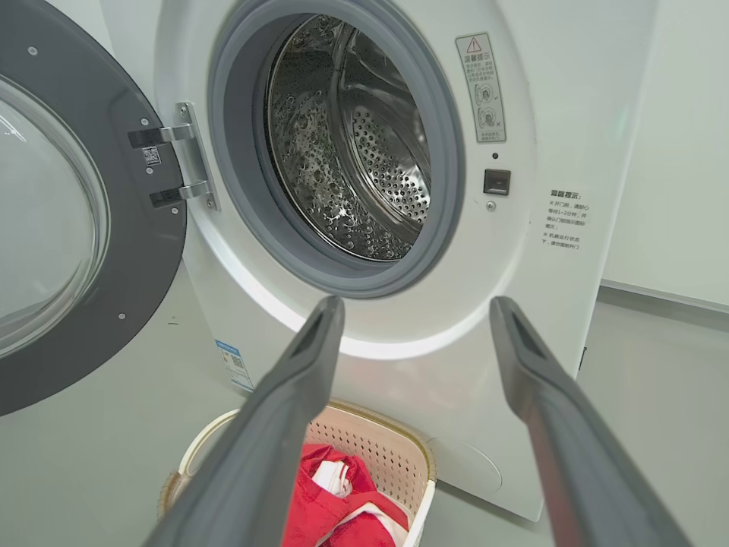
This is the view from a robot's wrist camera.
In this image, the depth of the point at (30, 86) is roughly 0.37 metres.
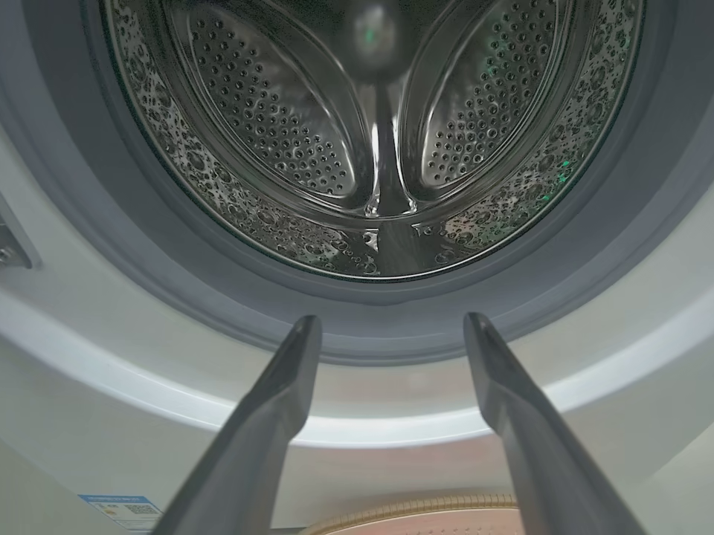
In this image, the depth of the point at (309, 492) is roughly 0.31 metres.
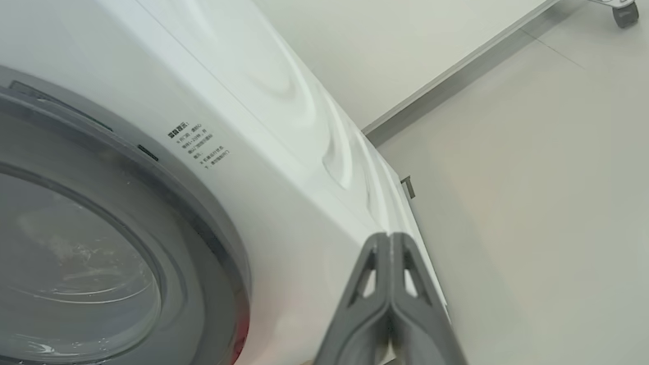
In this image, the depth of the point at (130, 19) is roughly 0.33 metres.
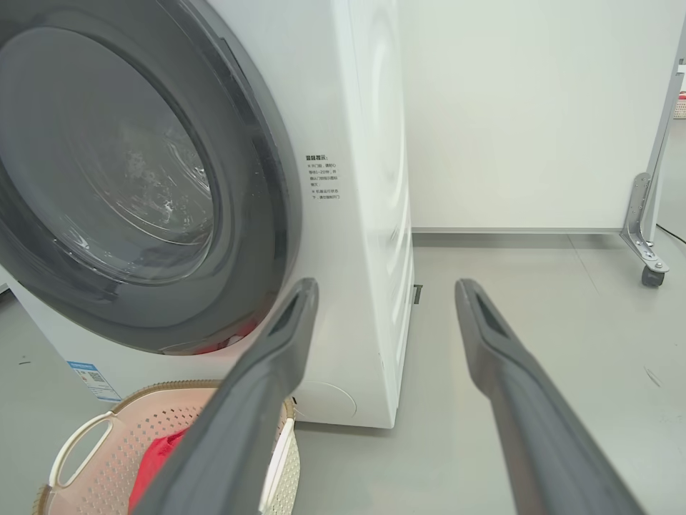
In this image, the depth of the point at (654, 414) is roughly 0.49 metres.
